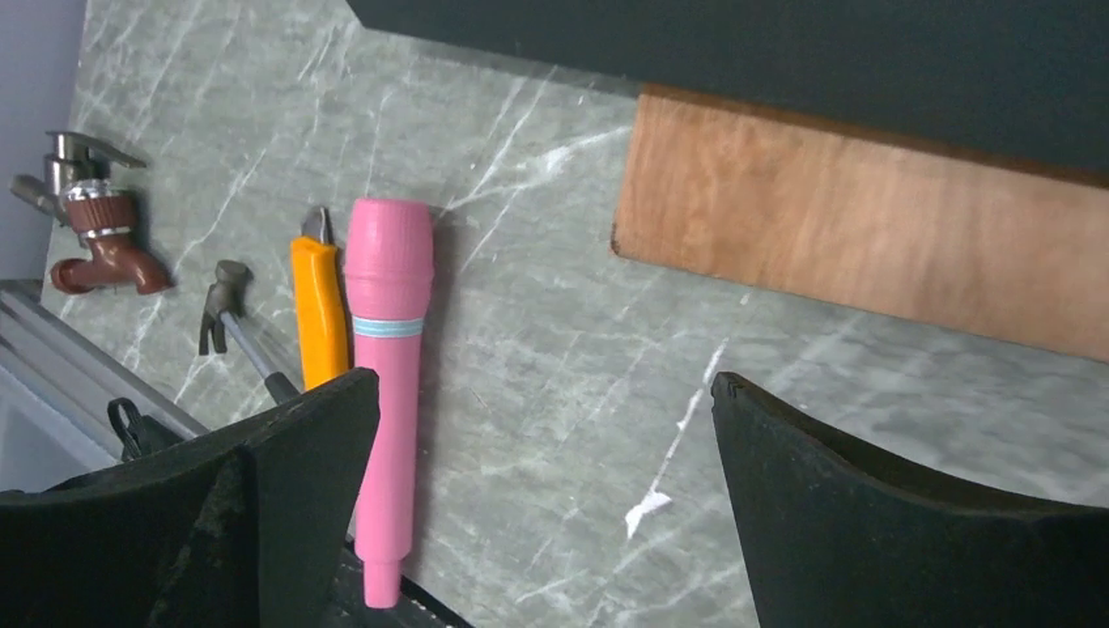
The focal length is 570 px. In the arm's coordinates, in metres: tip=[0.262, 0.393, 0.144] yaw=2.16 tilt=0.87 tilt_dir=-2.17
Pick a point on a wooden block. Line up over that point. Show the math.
Wooden block: at (780, 202)
Where the gripper would land: (668, 331)
Offset right in the picture: about 0.049 m
Offset up in the picture: about 0.057 m
Picture right, in the arm's axes = (cos(yaw), sin(yaw)) = (cos(2.16), sin(2.16)) = (-0.556, 0.831)
Picture up, in the arm's axes = (-sin(yaw), cos(yaw)) = (-0.831, -0.556)
Move = offset right * picture right + offset up * picture up = 0.049 * (-0.556, 0.831) + 0.057 * (-0.831, -0.556) = (-0.075, 0.009) m
Target = tip + move = (0.262, 0.393) + (-0.075, 0.009) = (0.187, 0.402) m
Distance to move = sqrt((-0.075)^2 + 0.009^2) = 0.076 m
Lined up before moving (within 0.02 m)? 0.076 >= 0.02, so no
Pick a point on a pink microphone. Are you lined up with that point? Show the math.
Pink microphone: at (390, 271)
Where the gripper would land: (668, 331)
Offset right in the picture: about -0.131 m
Offset up in the picture: about 0.027 m
Picture right, in the arm's axes = (cos(yaw), sin(yaw)) = (cos(2.16), sin(2.16)) = (-0.556, 0.831)
Picture up, in the arm's axes = (-sin(yaw), cos(yaw)) = (-0.831, -0.556)
Move = offset right * picture right + offset up * picture up = -0.131 * (-0.556, 0.831) + 0.027 * (-0.831, -0.556) = (0.050, -0.124) m
Target = tip + move = (0.262, 0.393) + (0.050, -0.124) = (0.312, 0.269) m
Distance to move = sqrt(0.050^2 + (-0.124)^2) = 0.134 m
Lined up (within 0.02 m)? 0.134 >= 0.02, so no
